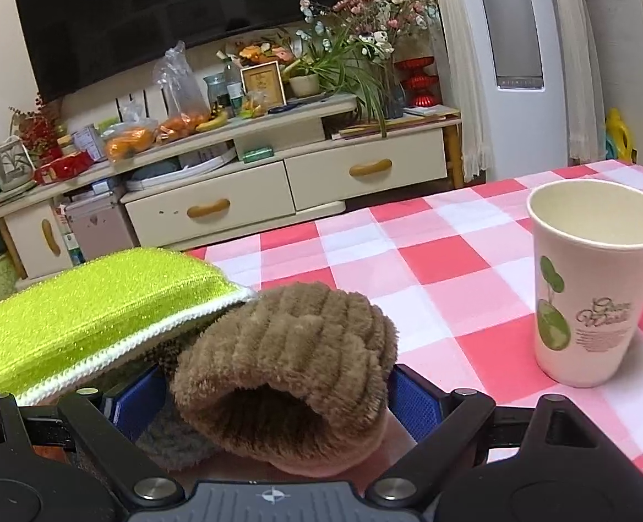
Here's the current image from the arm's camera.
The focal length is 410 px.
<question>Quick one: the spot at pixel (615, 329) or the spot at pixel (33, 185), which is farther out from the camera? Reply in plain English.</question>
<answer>The spot at pixel (33, 185) is more distant.</answer>
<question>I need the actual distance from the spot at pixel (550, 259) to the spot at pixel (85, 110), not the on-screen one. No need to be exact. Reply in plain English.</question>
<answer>That's roughly 1612 mm.</answer>
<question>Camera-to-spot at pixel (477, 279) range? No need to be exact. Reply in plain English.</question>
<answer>Close to 294 mm.</answer>
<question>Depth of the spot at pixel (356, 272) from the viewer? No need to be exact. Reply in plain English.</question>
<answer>It's roughly 333 mm from the lens.</answer>
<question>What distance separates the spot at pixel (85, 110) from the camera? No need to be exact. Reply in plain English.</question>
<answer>1319 mm from the camera.</answer>
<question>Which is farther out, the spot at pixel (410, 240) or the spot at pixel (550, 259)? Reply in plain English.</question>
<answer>That's the spot at pixel (410, 240).</answer>
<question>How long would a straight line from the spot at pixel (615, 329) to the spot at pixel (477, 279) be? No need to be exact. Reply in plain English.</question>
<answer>The distance is about 136 mm.</answer>
